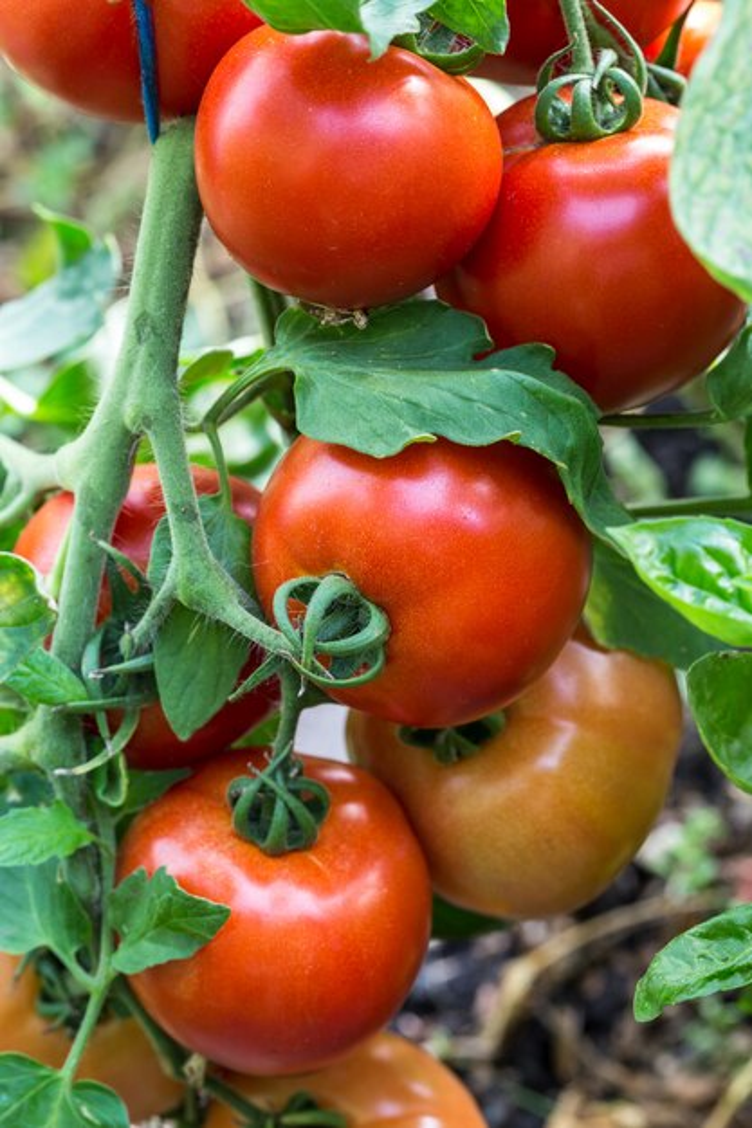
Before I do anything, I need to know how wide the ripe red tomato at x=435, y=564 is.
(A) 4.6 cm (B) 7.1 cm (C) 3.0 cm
(B)

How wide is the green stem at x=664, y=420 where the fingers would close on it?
0.3 cm

